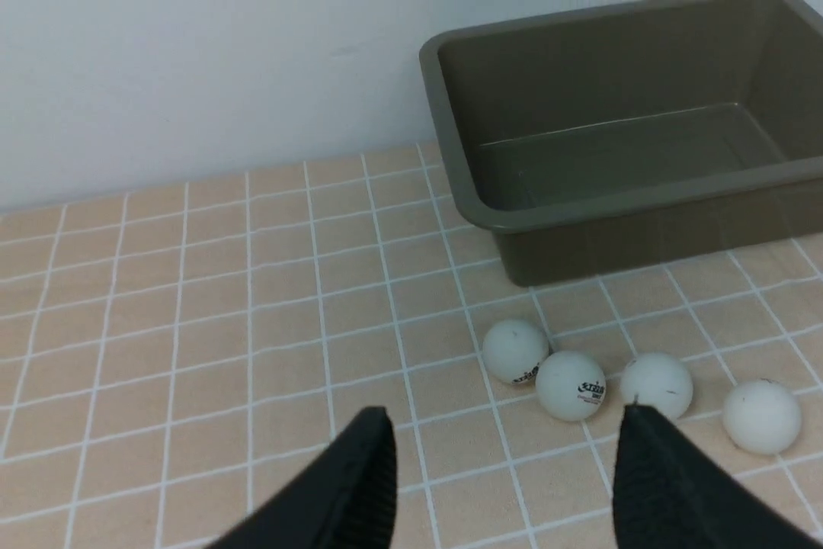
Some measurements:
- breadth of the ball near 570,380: 3.9 centimeters.
